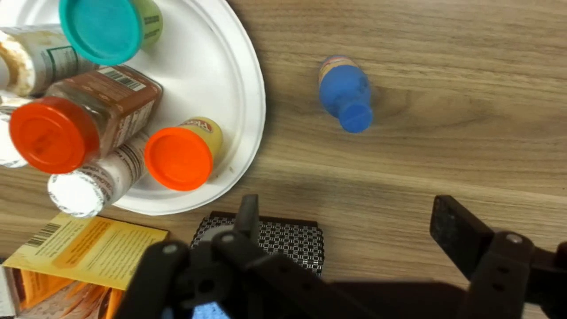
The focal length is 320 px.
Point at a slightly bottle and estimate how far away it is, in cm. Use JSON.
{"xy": [71, 126], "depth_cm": 18.3}
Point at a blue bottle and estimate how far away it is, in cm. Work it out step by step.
Location: (345, 90)
Endpoints: (319, 96), (371, 92)
Size in the image = sqrt((371 - 319)**2 + (96 - 92)**2) = 52 px
Physical size ~ 3.2 cm
Depth = focal length * physical size / size in the image = 320 * 3.2 / 52 = 19.7 cm
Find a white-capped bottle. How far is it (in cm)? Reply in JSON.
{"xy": [40, 59], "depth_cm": 20.6}
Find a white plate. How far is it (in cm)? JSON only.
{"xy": [200, 61], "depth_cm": 26.5}
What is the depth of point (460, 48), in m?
0.25
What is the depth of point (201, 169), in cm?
24.6
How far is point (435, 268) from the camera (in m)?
0.34
